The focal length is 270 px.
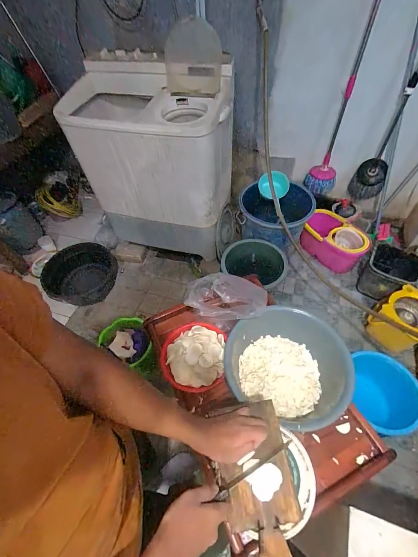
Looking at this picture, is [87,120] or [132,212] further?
[132,212]

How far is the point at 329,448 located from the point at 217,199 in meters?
1.10

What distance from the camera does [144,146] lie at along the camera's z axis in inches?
42.49

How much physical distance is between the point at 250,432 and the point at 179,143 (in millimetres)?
983

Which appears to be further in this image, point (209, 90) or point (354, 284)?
point (354, 284)

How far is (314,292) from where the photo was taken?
1.70 metres

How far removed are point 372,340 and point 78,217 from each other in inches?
80.88

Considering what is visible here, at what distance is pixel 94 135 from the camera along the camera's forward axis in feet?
3.61

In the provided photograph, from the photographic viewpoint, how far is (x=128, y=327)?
4.268ft

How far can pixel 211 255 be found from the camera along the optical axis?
5.381ft

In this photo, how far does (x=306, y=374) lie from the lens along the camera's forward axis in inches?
28.59

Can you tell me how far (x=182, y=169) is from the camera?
1147 mm

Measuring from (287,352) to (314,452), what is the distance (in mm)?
247

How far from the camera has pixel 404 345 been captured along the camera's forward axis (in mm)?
1325

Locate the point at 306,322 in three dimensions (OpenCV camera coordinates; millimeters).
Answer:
(272, 124, 744)

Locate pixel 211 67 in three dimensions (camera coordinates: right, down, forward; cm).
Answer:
(1.1, -82.5, 103.8)

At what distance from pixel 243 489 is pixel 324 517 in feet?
2.53

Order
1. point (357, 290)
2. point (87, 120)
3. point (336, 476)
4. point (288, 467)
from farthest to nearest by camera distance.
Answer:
point (357, 290) > point (87, 120) > point (336, 476) > point (288, 467)

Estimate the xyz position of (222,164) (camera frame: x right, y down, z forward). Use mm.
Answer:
(60, -508, 1181)

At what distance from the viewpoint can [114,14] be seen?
3.765 feet

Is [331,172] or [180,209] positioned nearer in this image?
[180,209]

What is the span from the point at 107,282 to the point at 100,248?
226 millimetres

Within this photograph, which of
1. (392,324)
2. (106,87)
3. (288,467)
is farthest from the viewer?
(392,324)
